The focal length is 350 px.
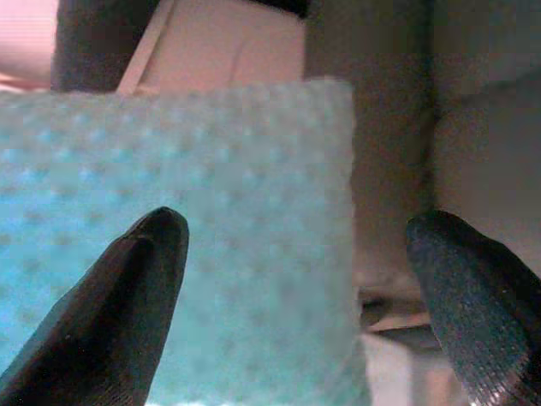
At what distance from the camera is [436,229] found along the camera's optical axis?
0.09 m

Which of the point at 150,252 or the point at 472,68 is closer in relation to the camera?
the point at 150,252

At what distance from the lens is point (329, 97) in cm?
24.1

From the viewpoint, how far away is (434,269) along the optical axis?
0.09 metres

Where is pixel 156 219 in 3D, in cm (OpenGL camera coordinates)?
(-2.9, -0.4, -8.7)

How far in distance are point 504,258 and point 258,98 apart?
18.7 centimetres

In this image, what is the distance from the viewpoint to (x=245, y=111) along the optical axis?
22.1 centimetres

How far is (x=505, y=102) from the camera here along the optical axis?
33.7 centimetres

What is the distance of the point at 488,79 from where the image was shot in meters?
0.36

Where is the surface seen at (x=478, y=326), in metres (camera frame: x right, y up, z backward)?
(0.042, -0.025, -0.070)

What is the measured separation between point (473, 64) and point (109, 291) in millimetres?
441

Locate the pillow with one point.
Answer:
(193, 229)

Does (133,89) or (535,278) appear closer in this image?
(535,278)

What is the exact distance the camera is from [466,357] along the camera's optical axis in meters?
0.07

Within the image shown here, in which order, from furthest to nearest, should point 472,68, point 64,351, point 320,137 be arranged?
point 472,68 → point 320,137 → point 64,351

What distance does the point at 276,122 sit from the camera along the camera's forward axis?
22.0cm

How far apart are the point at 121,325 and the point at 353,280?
0.16 meters
